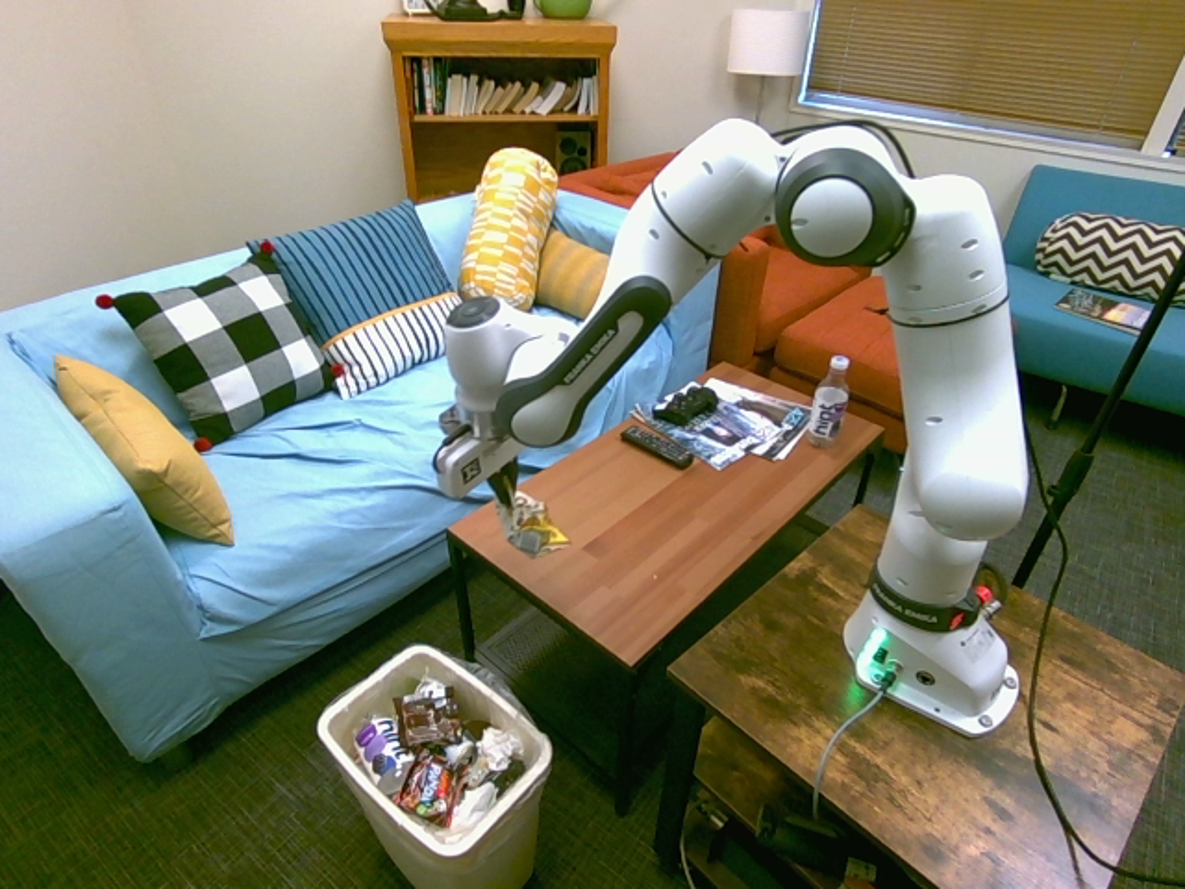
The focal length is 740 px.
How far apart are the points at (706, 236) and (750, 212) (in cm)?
4.9
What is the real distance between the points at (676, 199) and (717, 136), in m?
0.07
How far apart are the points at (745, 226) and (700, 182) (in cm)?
7.1
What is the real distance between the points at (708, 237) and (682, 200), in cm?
4.5
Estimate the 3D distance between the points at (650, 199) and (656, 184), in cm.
1.6
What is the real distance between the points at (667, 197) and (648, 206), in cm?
2.3
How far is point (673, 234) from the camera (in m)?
0.73
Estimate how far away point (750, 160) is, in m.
0.70
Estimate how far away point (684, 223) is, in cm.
72.7
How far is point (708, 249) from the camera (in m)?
0.75
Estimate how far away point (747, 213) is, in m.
0.73
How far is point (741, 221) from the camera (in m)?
0.73
